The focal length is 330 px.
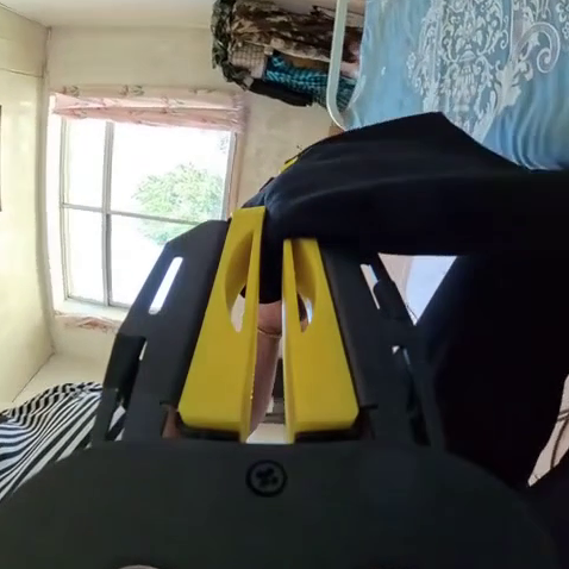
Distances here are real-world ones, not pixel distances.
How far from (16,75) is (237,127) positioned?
221.7cm

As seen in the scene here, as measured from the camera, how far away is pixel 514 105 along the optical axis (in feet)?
0.948

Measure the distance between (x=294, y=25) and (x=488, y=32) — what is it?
1844 mm

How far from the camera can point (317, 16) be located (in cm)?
173.6

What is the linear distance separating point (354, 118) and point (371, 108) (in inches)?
5.01

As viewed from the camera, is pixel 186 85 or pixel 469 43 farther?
pixel 186 85

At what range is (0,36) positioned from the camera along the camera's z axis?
1649mm

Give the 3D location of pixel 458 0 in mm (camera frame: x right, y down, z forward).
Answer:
(293, -432, 365)

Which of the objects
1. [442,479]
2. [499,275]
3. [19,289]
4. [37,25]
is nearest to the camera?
[442,479]

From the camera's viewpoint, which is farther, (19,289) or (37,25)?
(19,289)

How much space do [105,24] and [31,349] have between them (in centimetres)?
352.5

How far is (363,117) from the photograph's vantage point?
0.800 metres

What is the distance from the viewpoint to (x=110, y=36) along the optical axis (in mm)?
2248

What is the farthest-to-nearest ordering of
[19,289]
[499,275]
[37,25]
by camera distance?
[19,289] → [37,25] → [499,275]

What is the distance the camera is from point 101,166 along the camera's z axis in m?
2.939

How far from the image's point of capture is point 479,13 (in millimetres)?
327

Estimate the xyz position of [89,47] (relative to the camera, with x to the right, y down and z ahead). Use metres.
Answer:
(-1.849, -2.171, 2.281)

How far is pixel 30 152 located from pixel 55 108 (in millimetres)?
524

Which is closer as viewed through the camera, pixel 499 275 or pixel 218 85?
pixel 499 275

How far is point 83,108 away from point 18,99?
0.680 metres

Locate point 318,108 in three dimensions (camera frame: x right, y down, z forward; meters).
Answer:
(0.318, -1.515, 2.653)

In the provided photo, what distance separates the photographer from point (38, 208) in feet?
9.543

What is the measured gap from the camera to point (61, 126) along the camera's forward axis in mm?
2693
